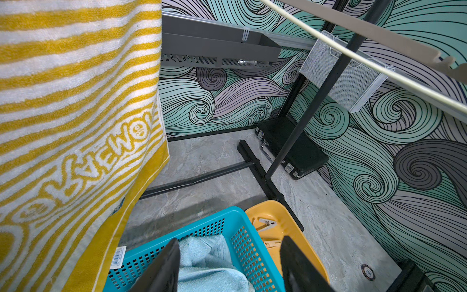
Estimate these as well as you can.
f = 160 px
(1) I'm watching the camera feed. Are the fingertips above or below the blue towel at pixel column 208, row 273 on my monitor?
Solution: above
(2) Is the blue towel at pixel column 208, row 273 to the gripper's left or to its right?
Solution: left
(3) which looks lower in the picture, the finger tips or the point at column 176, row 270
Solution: the point at column 176, row 270
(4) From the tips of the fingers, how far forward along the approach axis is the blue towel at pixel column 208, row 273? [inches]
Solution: 5.0 in
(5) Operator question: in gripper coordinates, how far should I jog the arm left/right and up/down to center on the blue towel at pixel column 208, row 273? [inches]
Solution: 1.8 in left / 10.6 in down
